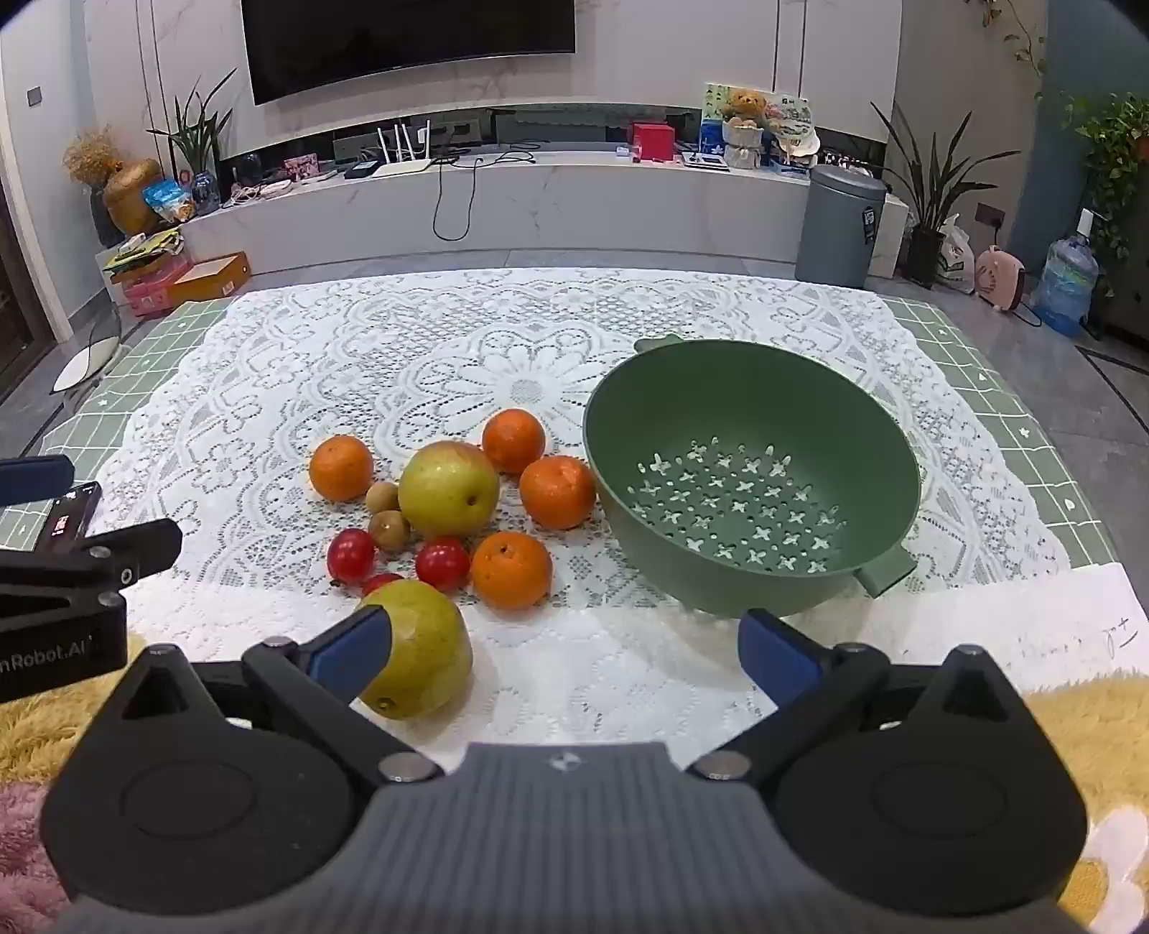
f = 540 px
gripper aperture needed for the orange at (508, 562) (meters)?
0.044
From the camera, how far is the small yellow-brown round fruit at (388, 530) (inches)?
12.5
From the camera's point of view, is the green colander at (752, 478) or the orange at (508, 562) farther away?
green colander
